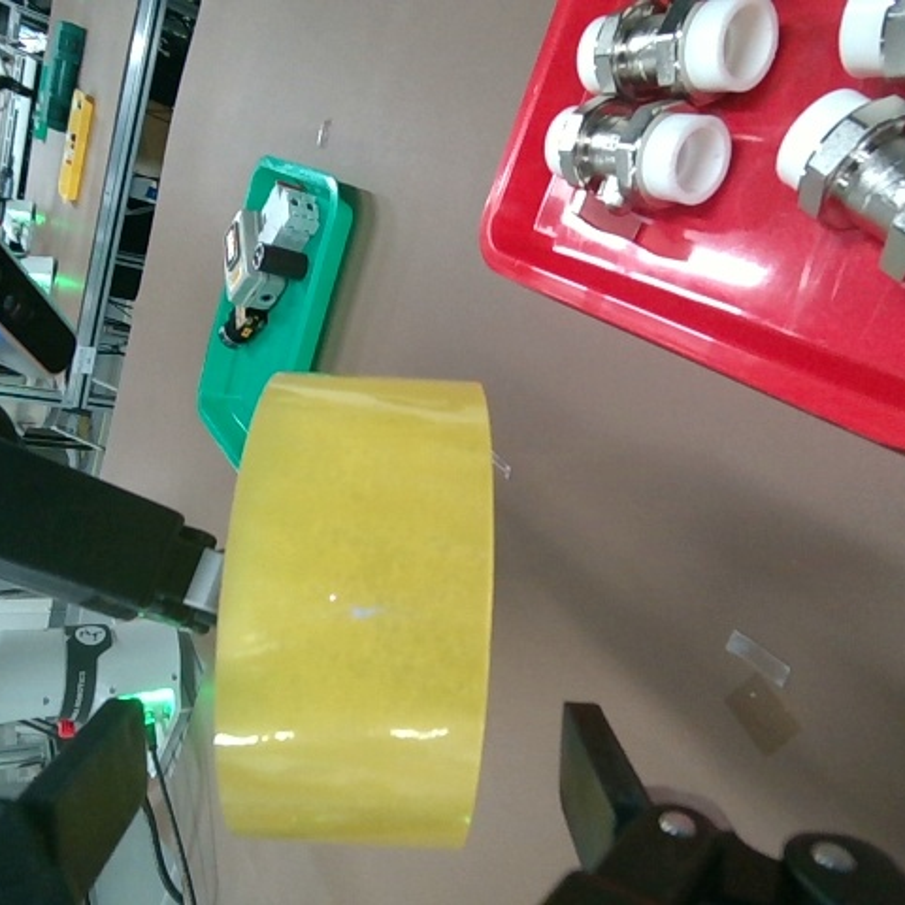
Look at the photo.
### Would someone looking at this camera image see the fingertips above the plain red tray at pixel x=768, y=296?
no

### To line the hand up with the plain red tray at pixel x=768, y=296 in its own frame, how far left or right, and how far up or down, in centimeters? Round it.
18 cm right, 11 cm up

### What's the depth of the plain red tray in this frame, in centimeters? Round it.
about 34 cm

